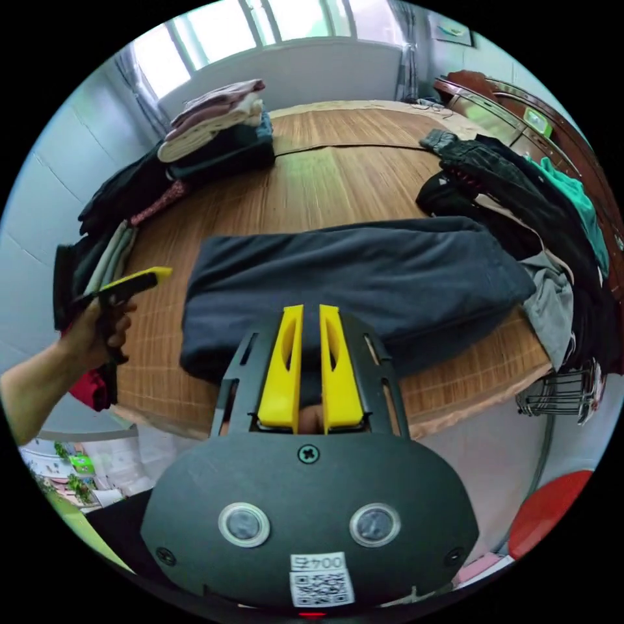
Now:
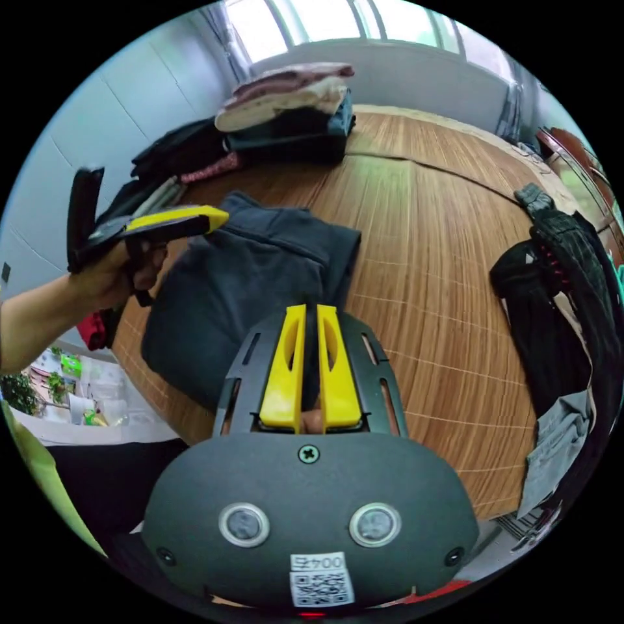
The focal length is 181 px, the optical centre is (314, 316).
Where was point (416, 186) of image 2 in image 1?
[340, 165]
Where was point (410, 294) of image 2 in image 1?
hidden
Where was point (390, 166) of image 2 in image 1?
[315, 155]
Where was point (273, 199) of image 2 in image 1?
[230, 208]
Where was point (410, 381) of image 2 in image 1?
hidden
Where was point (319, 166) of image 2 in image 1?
[257, 171]
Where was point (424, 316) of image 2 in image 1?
hidden
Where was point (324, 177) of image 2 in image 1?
[265, 179]
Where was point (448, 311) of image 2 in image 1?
hidden
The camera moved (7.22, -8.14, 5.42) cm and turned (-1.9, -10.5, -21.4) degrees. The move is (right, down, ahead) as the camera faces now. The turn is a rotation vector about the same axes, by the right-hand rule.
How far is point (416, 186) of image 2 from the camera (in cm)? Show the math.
Same point in image 1: (340, 165)
Lens distortion: too large to triangulate
Depth ~ 31.6 cm
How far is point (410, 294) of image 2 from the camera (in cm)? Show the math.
Same point in image 1: hidden, so can't triangulate
Depth ~ 24.5 cm
